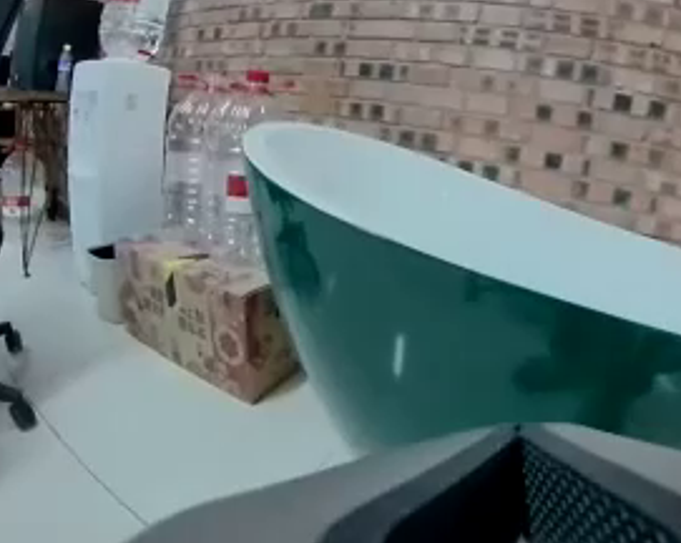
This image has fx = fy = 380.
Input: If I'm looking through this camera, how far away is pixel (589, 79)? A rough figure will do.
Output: Roughly 75 cm.
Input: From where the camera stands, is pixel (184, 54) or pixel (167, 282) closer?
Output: Pixel (167, 282).
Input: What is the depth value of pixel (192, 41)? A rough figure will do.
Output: Roughly 154 cm.
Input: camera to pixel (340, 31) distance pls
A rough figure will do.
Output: Roughly 113 cm.
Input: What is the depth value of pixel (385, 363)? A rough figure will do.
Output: Roughly 42 cm.
